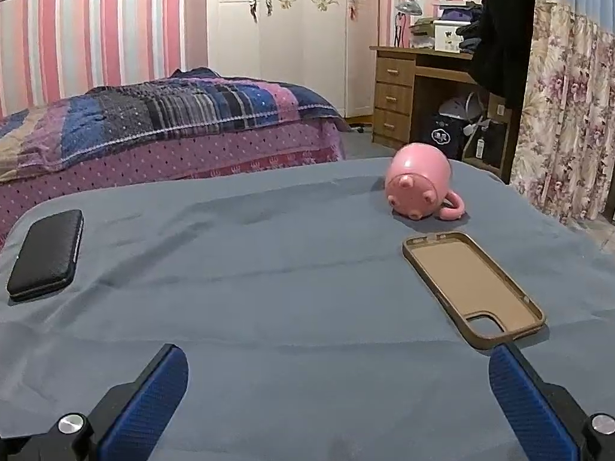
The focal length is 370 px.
[request] What would you say the width of the pink pig mug is?
[reply] Approximately 0.077 m.
[request] How far are the tan phone case at x=471, y=286 and the pink pig mug at x=420, y=172 from each other?
[reply] Close to 0.151 m.
[request] Compare the tan phone case at x=471, y=286 with the pink pig mug: which one is closer to the camera?
[reply] The tan phone case is the nearer one.
